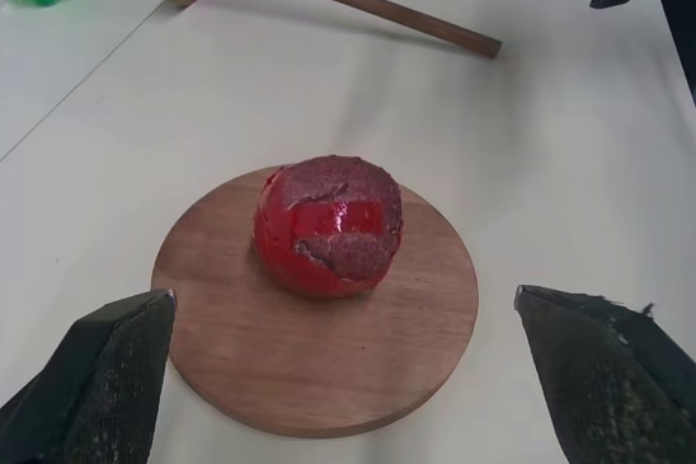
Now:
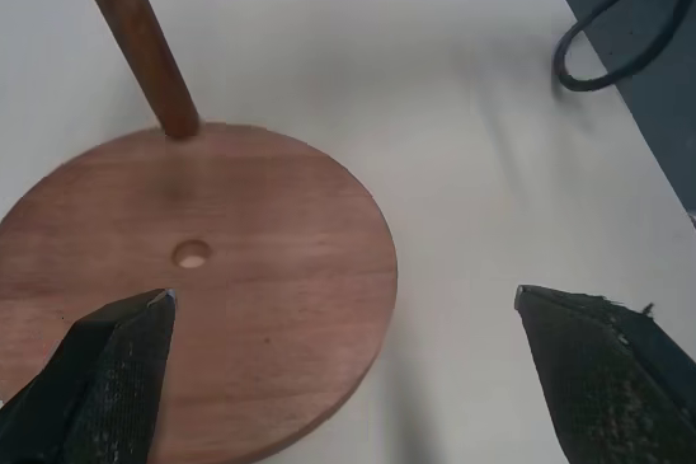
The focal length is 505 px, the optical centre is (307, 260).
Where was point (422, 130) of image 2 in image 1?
[510, 190]
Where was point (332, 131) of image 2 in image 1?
[431, 179]
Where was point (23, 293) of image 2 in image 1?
[177, 267]
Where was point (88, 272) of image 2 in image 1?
[225, 261]
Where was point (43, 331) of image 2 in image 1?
[188, 298]
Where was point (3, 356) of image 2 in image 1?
hidden
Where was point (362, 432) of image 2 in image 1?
[412, 425]
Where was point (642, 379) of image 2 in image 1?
on the gripper
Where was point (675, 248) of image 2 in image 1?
out of view
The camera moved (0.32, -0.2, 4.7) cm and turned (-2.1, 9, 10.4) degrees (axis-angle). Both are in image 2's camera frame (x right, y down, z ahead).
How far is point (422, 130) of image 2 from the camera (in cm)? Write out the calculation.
Same point in image 1: (510, 190)
Lens distortion: small
With the camera's turn undone = (510, 190) rotated by (2.1, -9, -10.4) degrees = (407, 148)
Shift in y = 148 - 130 = 18 px
Pixels from centre = 148 - 260 = -112 px
Depth = (focal length * move down - pixels from centre * move ahead) / shift = (505 * (-0.2) - (-112) * 4.7) / 18 = (-101 - (-526.4)) / 18 = 425.4 / 18 = 23.6 cm
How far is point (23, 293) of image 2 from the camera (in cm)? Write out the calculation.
Same point in image 1: (177, 267)
Lens distortion: small
With the camera's turn undone = (177, 267) rotated by (2.1, -9, -10.4) degrees = (91, 281)
Shift in x = 91 - 23 = 68 px
Pixels from centre = 91 - 307 = -216 px
Depth = (focal length * move right - pixels from centre * move ahead) / shift = (505 * 0.32 - (-216) * 4.7) / 68 = (161.6 - (-1015.2)) / 68 = 1176.8 / 68 = 17.3 cm
